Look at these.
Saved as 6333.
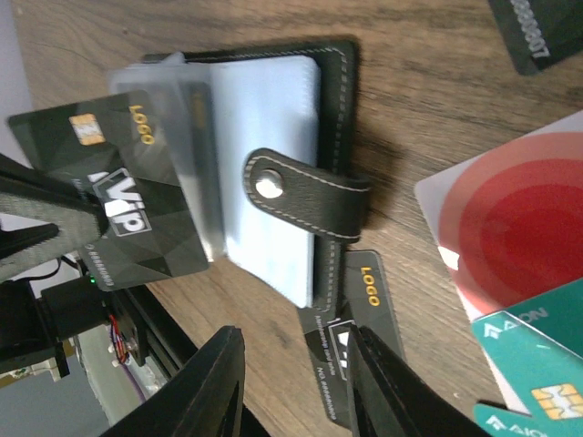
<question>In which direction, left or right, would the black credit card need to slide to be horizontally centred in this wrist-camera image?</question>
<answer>right</answer>
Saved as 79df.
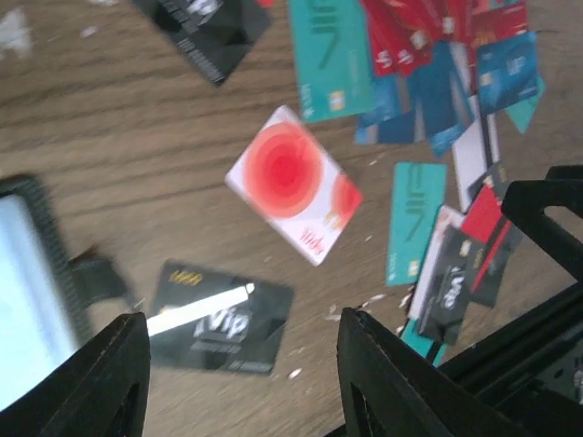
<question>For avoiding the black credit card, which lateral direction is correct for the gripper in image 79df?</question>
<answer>left</answer>
